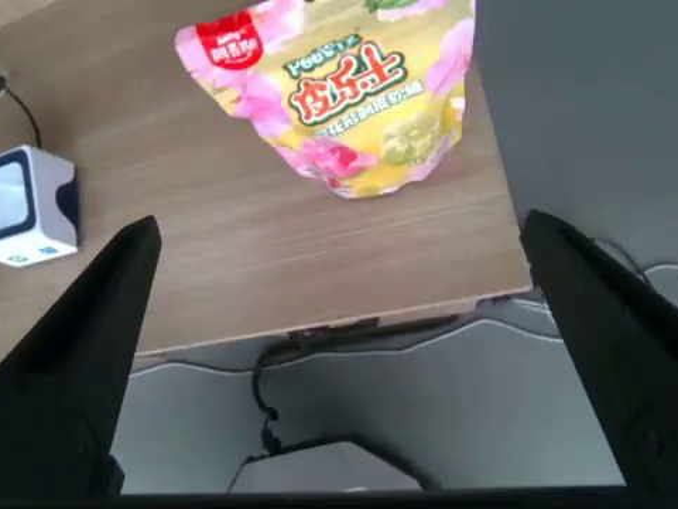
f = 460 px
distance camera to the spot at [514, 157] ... 1.13 metres
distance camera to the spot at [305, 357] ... 1.16 metres
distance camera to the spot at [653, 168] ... 1.07 metres
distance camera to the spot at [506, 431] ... 1.04 metres
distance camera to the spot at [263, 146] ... 0.46 metres
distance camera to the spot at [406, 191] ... 0.42 metres
